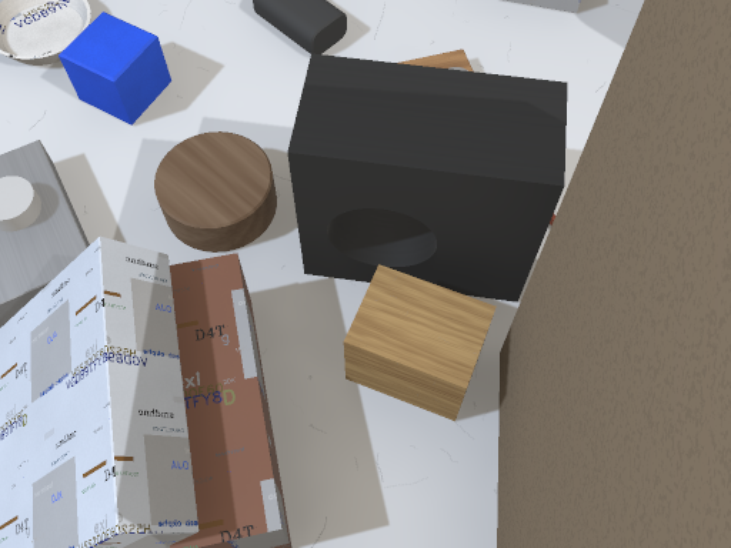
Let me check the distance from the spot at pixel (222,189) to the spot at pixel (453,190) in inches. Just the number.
4.5

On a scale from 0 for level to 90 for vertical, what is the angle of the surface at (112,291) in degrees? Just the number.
46

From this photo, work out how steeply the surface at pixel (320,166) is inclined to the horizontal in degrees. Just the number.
90

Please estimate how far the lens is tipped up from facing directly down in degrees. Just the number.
28

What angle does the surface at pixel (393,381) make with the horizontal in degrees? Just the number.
90

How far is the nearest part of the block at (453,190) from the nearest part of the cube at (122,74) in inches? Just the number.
4.0

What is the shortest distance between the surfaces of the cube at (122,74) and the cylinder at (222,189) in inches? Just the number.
1.6

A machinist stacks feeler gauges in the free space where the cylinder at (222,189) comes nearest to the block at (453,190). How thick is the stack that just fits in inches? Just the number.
0.7

